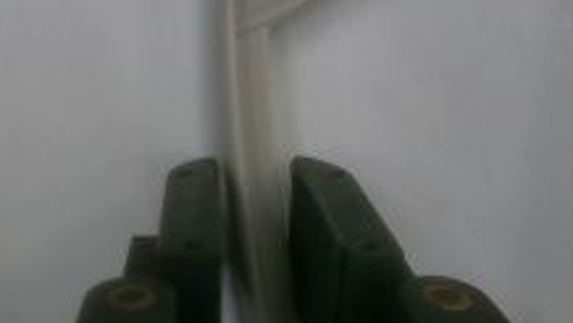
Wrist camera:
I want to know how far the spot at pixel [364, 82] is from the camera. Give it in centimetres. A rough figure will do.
12 cm.
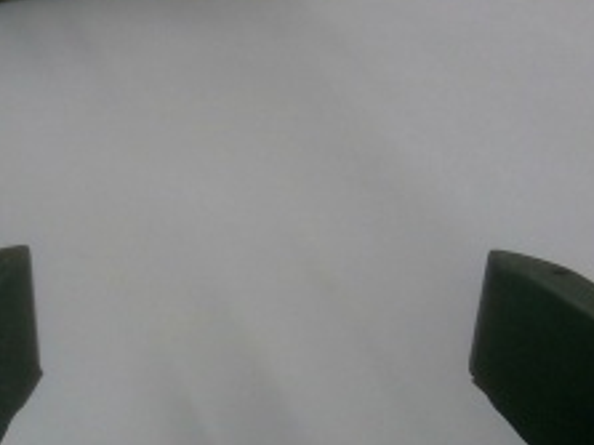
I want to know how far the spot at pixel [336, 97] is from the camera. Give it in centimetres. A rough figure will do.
31 cm.
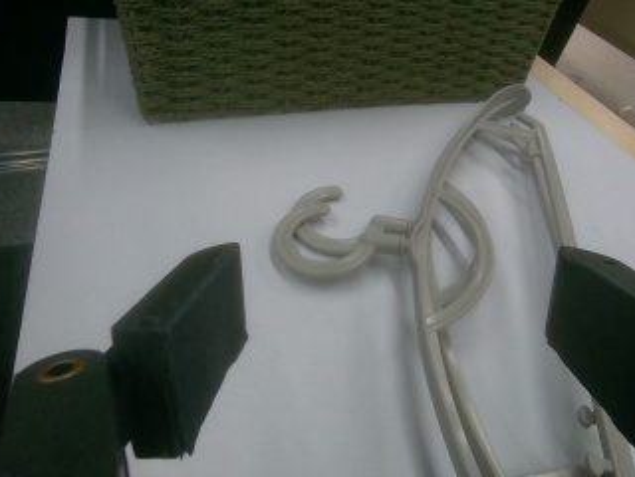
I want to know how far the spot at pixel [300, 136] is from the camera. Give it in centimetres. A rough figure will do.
36 cm.
